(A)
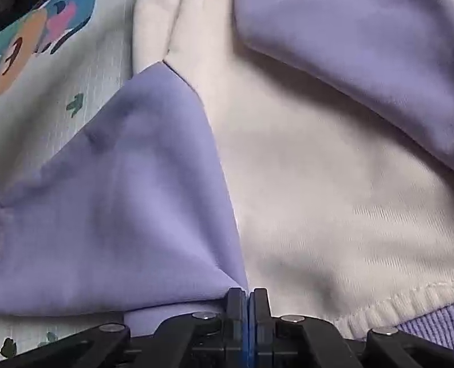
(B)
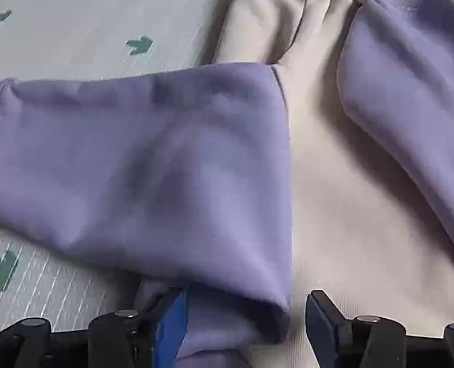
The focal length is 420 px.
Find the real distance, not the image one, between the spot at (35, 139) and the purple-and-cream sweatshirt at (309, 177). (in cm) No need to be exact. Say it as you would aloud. seventeen centimetres
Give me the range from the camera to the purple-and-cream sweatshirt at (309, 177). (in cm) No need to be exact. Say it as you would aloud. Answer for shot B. twenty-two centimetres
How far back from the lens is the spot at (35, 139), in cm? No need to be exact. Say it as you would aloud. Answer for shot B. twenty-four centimetres
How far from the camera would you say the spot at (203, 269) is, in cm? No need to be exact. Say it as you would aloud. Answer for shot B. sixteen centimetres
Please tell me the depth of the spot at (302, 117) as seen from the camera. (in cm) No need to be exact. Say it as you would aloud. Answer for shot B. twenty-five centimetres
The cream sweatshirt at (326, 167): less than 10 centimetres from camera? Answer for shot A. no
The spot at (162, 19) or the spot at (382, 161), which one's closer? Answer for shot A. the spot at (382, 161)
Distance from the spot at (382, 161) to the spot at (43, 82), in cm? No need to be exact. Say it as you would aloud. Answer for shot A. thirty-six centimetres
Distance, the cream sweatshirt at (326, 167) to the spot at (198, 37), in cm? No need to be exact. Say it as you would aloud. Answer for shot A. fourteen centimetres
